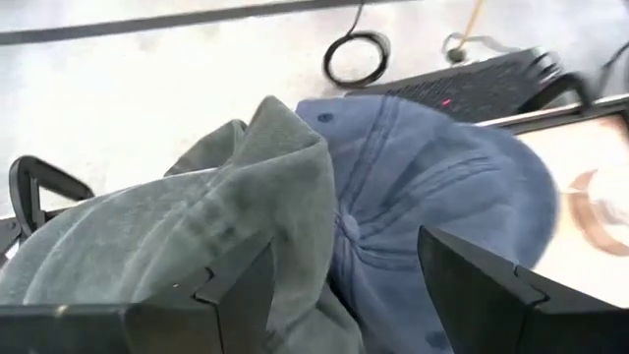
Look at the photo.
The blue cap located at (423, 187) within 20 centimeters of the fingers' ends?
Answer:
Yes
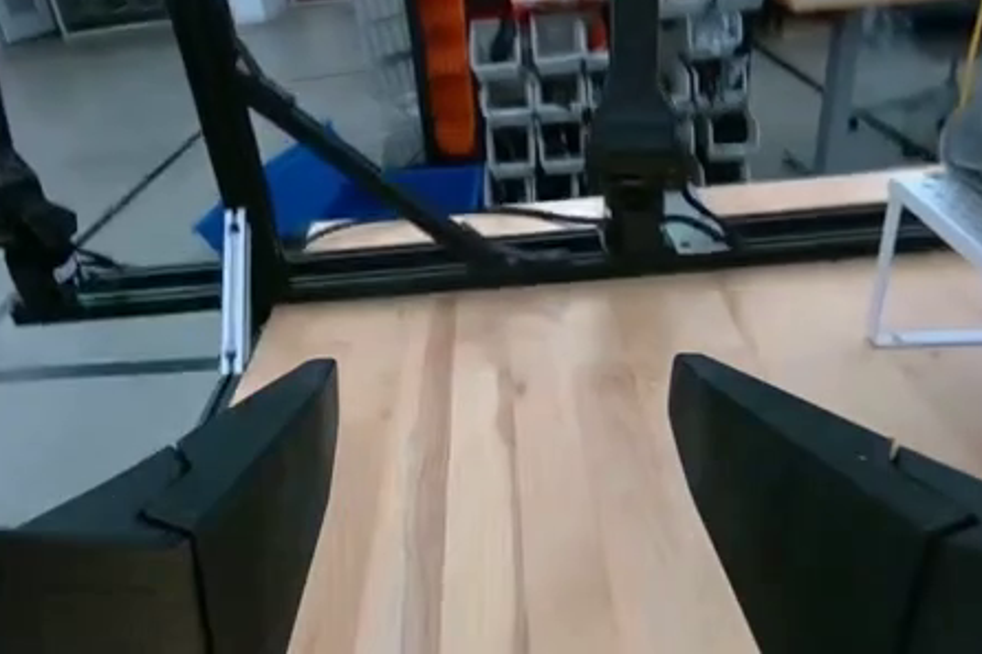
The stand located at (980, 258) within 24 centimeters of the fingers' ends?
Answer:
No
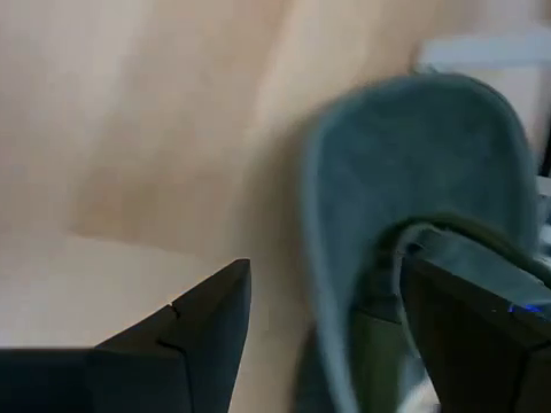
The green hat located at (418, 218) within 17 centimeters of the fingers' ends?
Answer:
Yes
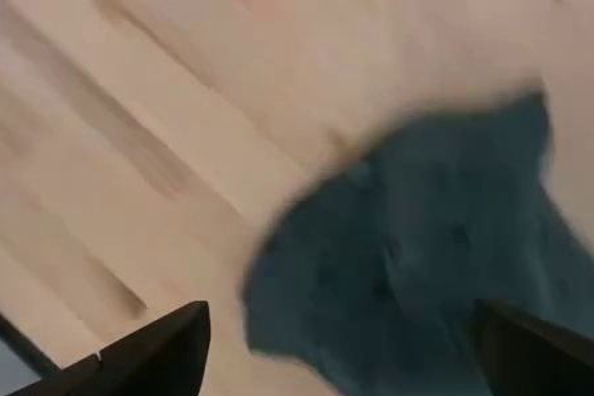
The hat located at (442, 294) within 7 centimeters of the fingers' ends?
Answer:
No
